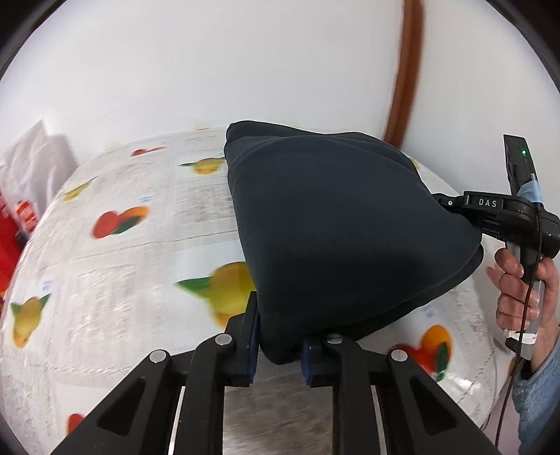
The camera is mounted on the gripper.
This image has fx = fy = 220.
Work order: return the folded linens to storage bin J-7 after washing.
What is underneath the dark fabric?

A table with a fruit-print cover

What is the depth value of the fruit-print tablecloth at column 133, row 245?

Depth: 18.9 centimetres.

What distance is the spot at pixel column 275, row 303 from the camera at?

Approximately 9.0 centimetres.

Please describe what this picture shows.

A black gripper holds a dark piece of cloth over a table with a shiny fruit-print cover, while a hand at the right grips another black device.

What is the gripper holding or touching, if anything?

The gripper is holding a piece of dark fabric.

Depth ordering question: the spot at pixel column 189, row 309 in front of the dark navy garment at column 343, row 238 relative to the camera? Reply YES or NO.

NO

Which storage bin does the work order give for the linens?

The work order gives storage bin J-7.

